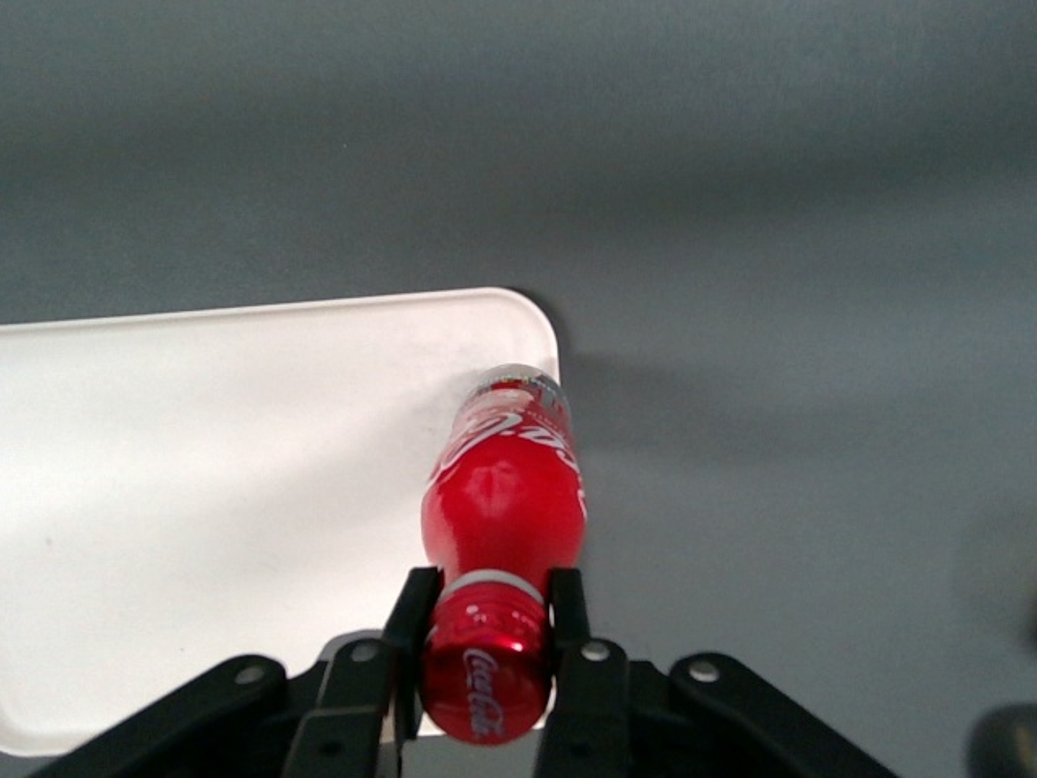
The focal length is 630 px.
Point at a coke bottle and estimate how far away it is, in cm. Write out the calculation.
Location: (504, 487)
Opposite edges: (430, 560), (576, 559)
Apparent size = √((576 − 430)² + (560 − 559)²) = 146 px
Actual size ≈ 3.8 cm
Distance = focal length × actual size / apparent size = 630 × 3.8 / 146 = 16.4 cm
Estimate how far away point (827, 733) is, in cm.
8.6
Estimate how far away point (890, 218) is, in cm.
31.9
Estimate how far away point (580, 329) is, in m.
0.332
